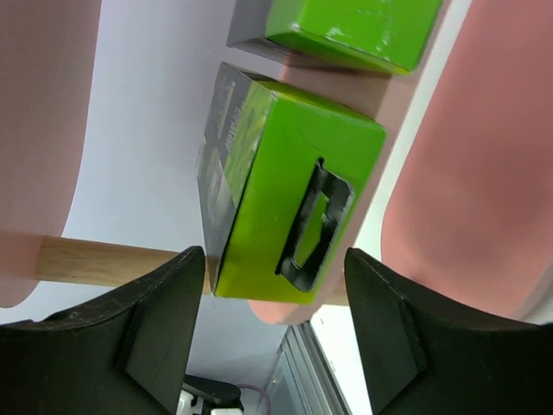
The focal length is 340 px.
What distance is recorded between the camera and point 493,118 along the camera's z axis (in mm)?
285

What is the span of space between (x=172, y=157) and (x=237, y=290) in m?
0.318

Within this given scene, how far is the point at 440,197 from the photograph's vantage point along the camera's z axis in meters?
0.323

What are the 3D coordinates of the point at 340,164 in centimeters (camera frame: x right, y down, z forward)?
(2.7, -1.8, 14.4)

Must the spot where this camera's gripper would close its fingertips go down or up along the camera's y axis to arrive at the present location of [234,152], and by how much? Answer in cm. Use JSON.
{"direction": "up", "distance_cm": 4.5}

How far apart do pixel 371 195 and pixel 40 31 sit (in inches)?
6.89

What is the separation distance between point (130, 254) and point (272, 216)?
0.140m

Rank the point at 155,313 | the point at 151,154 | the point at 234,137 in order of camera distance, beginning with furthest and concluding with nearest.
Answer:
the point at 151,154
the point at 234,137
the point at 155,313

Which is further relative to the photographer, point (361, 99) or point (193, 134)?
point (193, 134)

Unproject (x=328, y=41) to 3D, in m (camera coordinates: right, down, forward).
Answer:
(0.019, -0.059, 0.122)

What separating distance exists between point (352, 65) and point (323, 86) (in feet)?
0.198

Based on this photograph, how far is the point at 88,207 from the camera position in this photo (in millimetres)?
439

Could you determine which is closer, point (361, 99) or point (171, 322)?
point (171, 322)

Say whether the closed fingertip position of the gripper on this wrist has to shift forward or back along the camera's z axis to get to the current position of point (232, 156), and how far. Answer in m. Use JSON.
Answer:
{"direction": "forward", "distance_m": 0.019}

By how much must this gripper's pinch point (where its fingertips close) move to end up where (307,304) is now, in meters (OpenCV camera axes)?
(0.020, 0.032, 0.027)

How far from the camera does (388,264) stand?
1.219 feet

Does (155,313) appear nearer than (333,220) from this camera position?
Yes

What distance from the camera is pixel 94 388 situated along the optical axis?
0.211ft

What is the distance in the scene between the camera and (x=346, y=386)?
449 mm

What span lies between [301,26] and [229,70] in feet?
0.386

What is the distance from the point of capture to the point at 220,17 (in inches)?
15.14

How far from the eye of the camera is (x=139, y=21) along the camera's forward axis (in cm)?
36.6

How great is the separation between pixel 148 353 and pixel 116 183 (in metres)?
0.392

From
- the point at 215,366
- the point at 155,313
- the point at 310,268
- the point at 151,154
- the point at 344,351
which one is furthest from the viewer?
the point at 215,366

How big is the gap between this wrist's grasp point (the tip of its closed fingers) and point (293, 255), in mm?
12

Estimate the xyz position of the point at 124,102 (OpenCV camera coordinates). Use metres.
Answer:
(-0.176, -0.122, 0.396)

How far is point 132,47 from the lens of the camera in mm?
375
